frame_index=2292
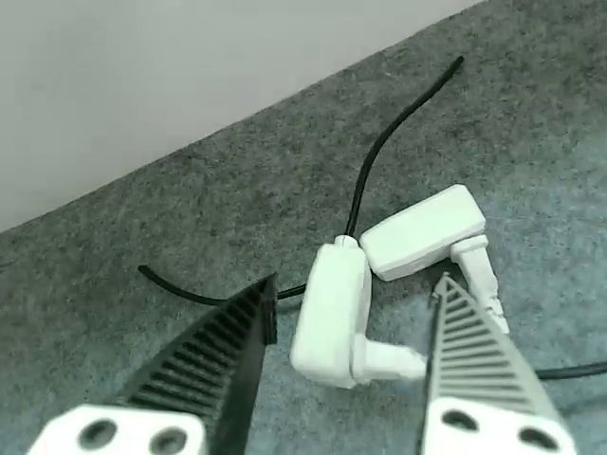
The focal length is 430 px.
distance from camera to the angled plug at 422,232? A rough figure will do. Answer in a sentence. From where the picture was taken, the angled plug at 422,232 is about 181 mm away.
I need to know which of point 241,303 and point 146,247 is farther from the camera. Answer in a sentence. In this photo, of point 241,303 and point 146,247, the more distant one is point 146,247.
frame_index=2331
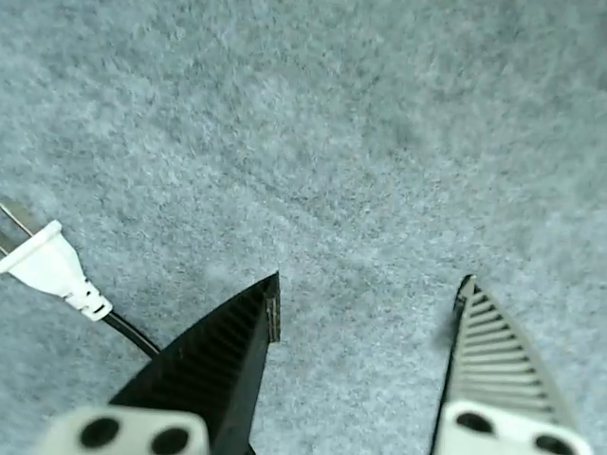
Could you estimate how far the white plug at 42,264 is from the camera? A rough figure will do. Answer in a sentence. The white plug at 42,264 lies at roughly 147 mm from the camera.
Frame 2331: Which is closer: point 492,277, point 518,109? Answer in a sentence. Of point 518,109 and point 492,277, the one nearer the lens is point 518,109.
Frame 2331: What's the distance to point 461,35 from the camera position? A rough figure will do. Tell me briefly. The z-distance from the camera to point 461,35 is 125 mm.
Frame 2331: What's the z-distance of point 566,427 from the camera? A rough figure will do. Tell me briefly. Looking through the camera, point 566,427 is about 74 mm away.
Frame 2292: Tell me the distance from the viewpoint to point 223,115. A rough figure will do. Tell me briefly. In camera coordinates, point 223,115 has a depth of 256 mm.
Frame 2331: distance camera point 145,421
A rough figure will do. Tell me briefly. The photo places point 145,421 at a depth of 74 mm.
